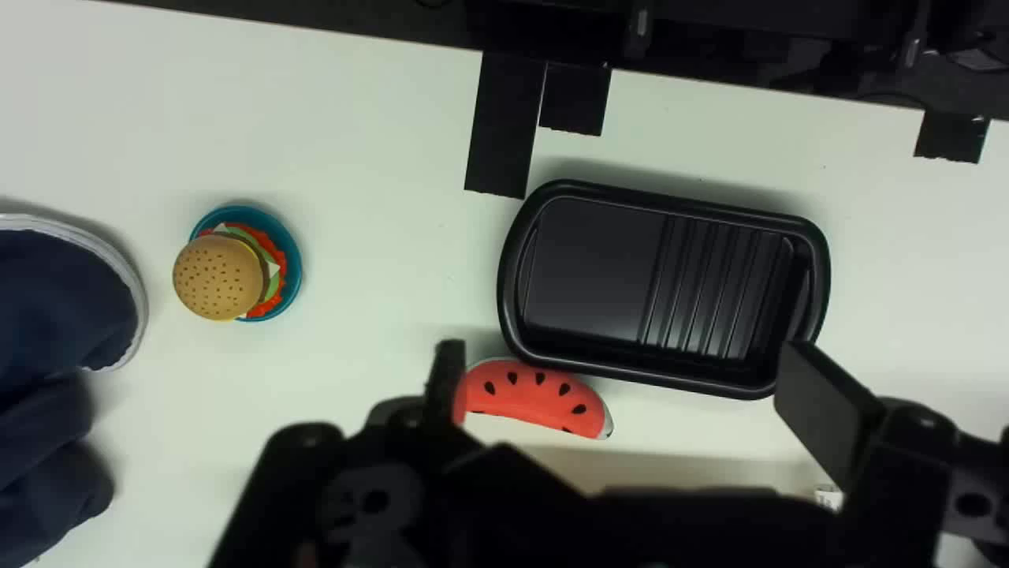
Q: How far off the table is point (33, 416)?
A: It's 2.3 inches up.
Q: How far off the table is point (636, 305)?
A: It's 0.0 inches up.
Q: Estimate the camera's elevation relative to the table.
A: The camera is at 18.8 inches.
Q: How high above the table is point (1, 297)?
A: Its height is 2.5 inches.
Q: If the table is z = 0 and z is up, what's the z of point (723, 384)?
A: It's 1.0 inches up.
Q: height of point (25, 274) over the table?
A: It's 1.8 inches up.
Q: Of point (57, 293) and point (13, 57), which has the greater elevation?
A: It's point (57, 293).
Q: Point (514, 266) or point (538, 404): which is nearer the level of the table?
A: Point (514, 266) is lower.
